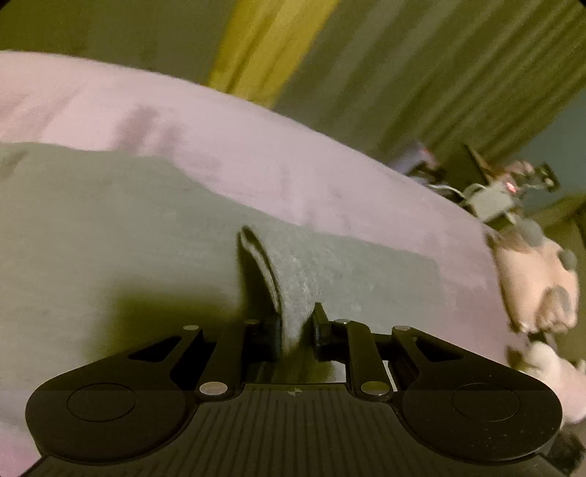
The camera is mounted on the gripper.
From the camera's viewpoint, the closer of the spot at (344, 35) and the spot at (496, 129) is the spot at (344, 35).
The distance from the camera to the spot at (315, 182) is thirty-seven centimetres.
The camera is separated from the spot at (361, 367) by seven centimetres.
